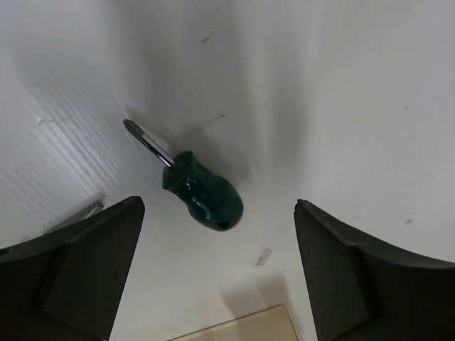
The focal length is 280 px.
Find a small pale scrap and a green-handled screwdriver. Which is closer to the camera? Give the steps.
Small pale scrap: pixel (267, 251), depth ≈ 27.9 cm
Green-handled screwdriver: pixel (214, 202), depth ≈ 17.6 cm
Depths: 17.6 < 27.9
Closer to the camera: green-handled screwdriver
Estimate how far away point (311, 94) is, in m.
0.169
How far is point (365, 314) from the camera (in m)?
0.071
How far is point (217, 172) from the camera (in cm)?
19.4
